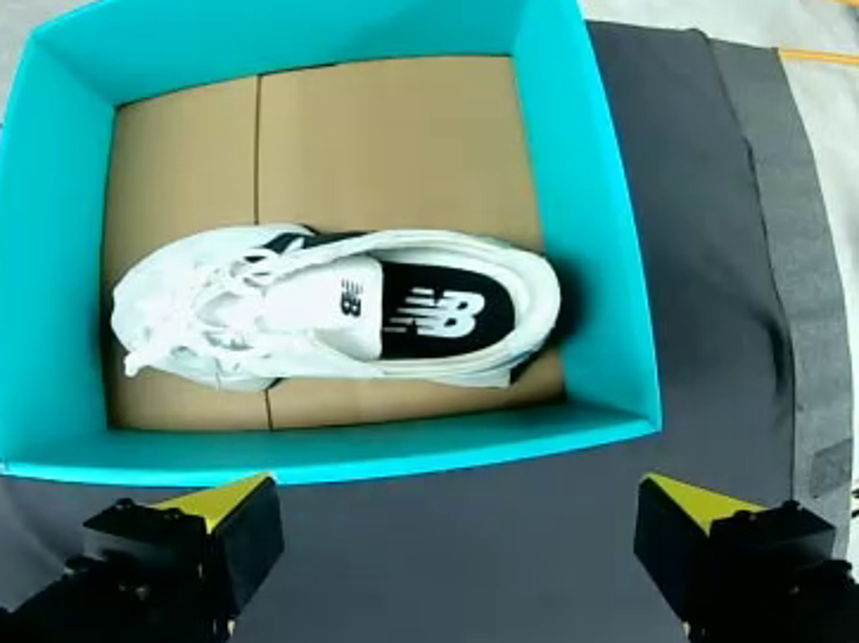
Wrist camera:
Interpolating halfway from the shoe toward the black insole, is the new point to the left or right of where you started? right
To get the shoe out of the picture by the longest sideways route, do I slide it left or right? right
